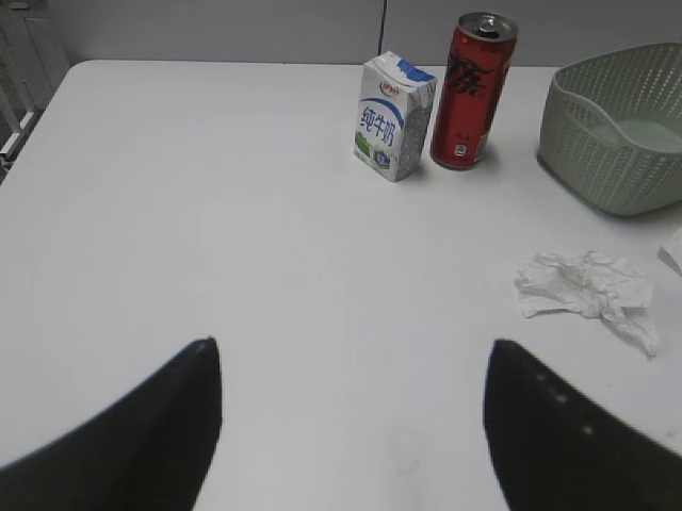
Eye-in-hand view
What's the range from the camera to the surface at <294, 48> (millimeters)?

669 millimeters

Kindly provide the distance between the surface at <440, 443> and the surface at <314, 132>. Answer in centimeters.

35.2 centimeters

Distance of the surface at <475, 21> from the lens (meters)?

0.448 meters

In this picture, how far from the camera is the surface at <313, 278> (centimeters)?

42.6 centimeters

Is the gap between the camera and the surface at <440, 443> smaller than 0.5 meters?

yes

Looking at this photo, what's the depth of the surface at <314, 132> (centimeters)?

57.1 centimeters

